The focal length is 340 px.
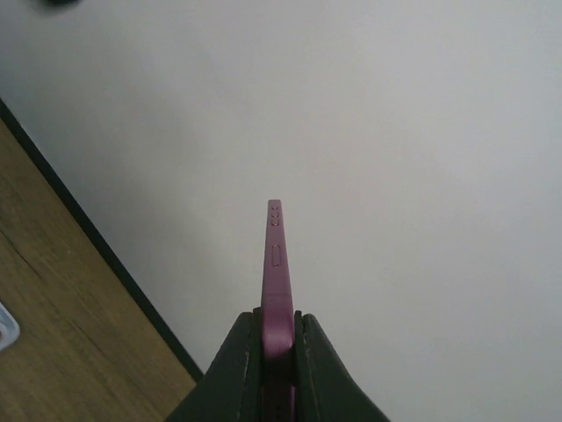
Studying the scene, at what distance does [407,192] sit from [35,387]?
1.330ft

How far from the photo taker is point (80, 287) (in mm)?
388

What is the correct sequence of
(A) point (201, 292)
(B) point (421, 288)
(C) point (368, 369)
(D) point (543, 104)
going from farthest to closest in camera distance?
(A) point (201, 292) → (C) point (368, 369) → (B) point (421, 288) → (D) point (543, 104)

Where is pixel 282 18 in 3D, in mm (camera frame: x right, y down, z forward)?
(3, -216, 381)

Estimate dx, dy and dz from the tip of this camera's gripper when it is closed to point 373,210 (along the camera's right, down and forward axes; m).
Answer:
(0.107, -0.035, 0.300)

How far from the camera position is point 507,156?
0.35 m

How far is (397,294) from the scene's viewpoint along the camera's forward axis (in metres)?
0.41

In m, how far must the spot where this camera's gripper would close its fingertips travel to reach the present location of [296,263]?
0.34

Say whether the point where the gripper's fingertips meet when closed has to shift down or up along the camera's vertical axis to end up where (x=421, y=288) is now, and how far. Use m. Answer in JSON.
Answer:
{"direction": "down", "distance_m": 0.057}

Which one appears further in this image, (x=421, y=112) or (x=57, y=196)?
(x=57, y=196)

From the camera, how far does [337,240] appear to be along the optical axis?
1.349 feet

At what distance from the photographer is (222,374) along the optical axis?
6.1 centimetres

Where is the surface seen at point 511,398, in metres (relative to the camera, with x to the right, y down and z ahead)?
(0.273, 0.220, 0.399)

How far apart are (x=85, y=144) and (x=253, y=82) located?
0.25 metres

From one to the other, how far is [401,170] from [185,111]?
0.27 m

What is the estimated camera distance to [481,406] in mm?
409

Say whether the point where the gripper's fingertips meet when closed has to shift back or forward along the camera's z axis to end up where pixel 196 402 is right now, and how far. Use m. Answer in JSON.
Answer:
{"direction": "back", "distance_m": 0.042}

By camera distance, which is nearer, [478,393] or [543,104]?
[543,104]

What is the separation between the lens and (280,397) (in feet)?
0.25

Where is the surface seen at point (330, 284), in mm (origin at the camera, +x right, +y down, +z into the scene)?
(63, 91, 423)

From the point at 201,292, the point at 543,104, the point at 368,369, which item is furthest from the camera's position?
the point at 201,292

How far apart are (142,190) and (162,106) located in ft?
0.37

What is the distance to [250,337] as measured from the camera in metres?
0.07

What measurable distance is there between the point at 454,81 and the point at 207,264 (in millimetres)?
360

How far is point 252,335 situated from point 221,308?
40.8 cm

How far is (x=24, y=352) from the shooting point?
0.994 ft

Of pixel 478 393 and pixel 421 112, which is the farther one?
pixel 478 393
